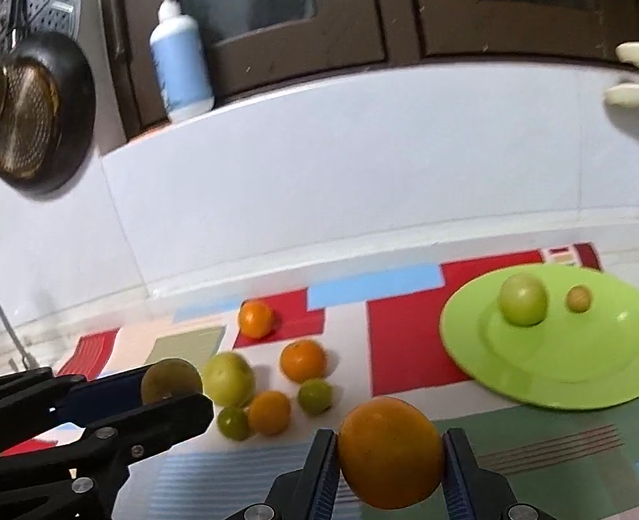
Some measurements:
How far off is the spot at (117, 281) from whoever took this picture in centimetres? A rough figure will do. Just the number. 52
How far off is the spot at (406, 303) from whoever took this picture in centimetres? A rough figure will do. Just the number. 41
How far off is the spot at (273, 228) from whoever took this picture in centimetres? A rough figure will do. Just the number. 48
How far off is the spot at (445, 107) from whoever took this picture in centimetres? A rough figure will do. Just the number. 40
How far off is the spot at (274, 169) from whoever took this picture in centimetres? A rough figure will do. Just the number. 45
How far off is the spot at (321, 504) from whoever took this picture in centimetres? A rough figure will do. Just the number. 8
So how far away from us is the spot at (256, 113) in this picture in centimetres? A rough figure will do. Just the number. 42
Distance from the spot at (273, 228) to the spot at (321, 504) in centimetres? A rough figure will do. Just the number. 42
